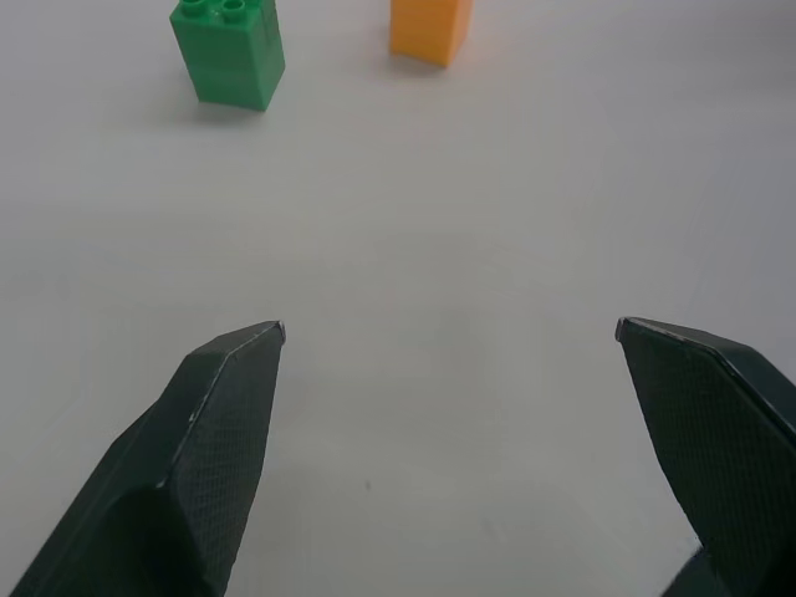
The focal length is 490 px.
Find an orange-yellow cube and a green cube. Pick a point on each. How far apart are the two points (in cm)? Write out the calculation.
Orange-yellow cube: pixel (428, 29), depth ≈ 20.9 cm
Green cube: pixel (228, 49), depth ≈ 18.6 cm
Difference in the image plane ≈ 8.1 cm
Depth difference = 20.9 - 18.6 = 2.3 cm
Total distance = √(difference in the image plane² + depth difference²) = √(8.1² + 2.3²) = 8.4 cm
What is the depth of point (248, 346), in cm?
7.9
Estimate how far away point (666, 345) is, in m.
0.08
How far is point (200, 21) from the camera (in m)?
0.18
